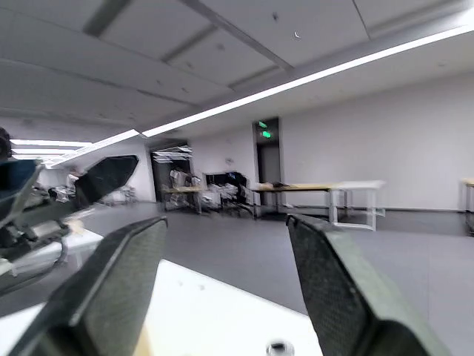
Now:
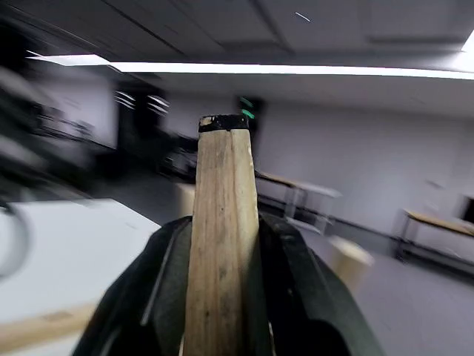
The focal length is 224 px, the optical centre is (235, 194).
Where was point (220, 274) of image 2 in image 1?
out of view
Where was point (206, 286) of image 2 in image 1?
out of view
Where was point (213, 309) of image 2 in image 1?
out of view
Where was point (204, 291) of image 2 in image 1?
out of view
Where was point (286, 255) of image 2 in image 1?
on the gripper
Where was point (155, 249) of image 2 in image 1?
on the gripper
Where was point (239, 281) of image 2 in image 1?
out of view
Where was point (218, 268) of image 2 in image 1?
out of view
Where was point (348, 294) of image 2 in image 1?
on the gripper
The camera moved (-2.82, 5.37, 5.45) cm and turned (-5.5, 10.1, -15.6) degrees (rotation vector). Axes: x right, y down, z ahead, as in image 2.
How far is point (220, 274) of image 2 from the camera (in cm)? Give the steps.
Match in image 1: out of view, so can't triangulate
Depth by eye ≈ 7.5 cm
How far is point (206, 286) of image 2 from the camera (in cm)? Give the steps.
Match in image 1: out of view, so can't triangulate
Depth by eye ≈ 7.4 cm
